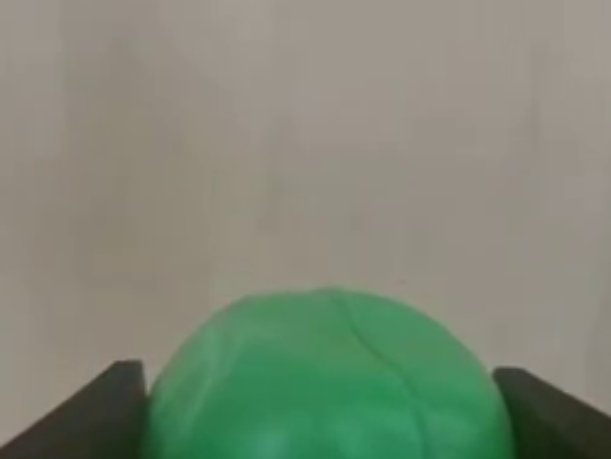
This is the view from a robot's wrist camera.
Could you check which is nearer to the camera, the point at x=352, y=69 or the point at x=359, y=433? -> The point at x=359, y=433.
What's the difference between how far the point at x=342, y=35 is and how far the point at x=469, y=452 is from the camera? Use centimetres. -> Approximately 10 centimetres.
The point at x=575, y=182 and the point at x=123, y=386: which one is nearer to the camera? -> The point at x=123, y=386.
